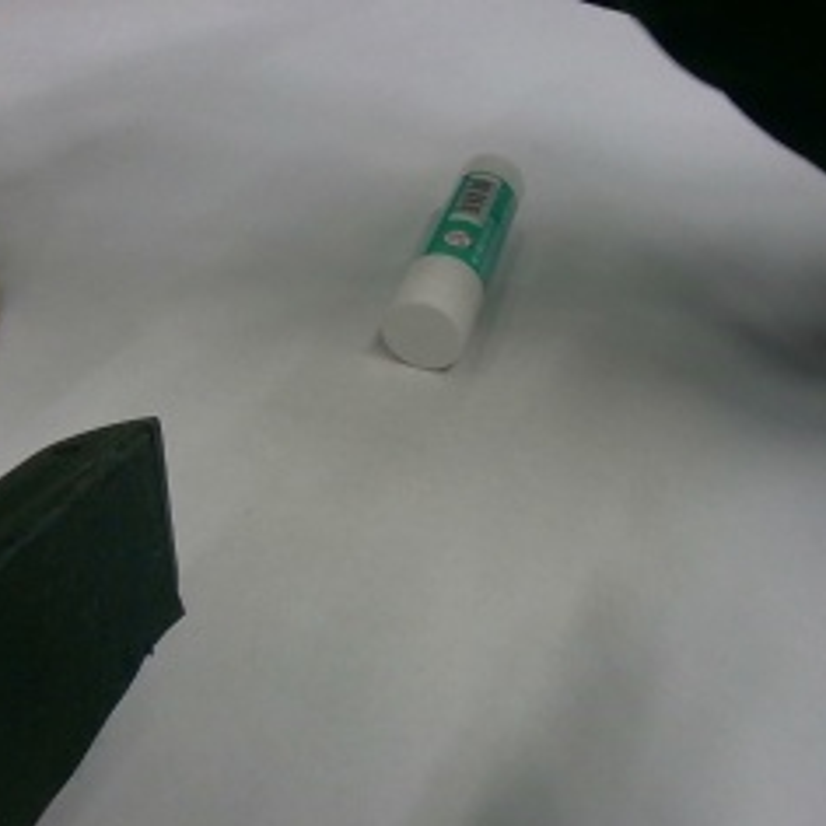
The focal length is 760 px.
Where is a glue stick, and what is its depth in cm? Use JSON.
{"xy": [439, 299], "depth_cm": 22.1}
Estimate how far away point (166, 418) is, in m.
0.210
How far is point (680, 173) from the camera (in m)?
0.348
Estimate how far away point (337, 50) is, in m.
0.394
